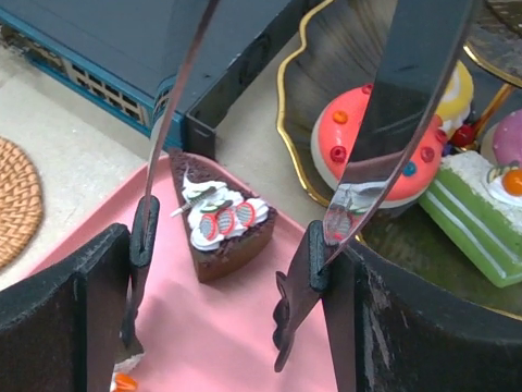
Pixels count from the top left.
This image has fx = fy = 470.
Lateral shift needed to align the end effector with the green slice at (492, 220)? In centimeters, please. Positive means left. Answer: -12.8
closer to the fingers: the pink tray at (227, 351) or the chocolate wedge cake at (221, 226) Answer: chocolate wedge cake
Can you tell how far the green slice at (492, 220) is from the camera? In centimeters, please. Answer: 22.5
